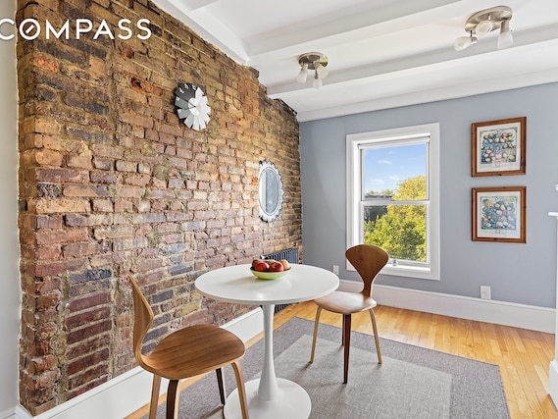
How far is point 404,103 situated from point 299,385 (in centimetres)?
302

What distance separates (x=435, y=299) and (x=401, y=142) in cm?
186

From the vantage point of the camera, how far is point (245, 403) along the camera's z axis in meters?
1.47

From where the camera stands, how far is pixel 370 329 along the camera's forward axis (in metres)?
2.85

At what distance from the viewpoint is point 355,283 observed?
3.67 m

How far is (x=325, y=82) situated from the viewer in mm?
2991

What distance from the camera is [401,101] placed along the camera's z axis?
10.8 ft

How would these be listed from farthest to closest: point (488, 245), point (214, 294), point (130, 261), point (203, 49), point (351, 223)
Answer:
point (351, 223) → point (488, 245) → point (203, 49) → point (130, 261) → point (214, 294)

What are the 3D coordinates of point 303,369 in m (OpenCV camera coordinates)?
(0.19, 1.19, 2.17)

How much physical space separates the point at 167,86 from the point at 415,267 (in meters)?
3.17

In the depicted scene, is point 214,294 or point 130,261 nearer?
point 214,294

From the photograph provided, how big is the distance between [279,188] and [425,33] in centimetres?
206

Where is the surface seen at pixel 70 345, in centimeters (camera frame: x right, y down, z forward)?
(-108, 71, 155)

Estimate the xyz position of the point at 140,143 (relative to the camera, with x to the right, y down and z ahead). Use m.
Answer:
(-0.88, -0.42, 1.90)

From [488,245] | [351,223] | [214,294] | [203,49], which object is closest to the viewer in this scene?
[214,294]

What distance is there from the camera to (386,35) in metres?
2.27

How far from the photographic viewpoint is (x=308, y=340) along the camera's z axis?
2.62 metres

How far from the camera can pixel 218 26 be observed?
2.27m

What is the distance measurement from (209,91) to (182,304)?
1688 millimetres

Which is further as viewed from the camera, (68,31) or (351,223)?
(351,223)

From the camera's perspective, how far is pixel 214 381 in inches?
81.0

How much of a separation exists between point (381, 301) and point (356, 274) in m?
0.44

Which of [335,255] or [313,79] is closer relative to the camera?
[313,79]
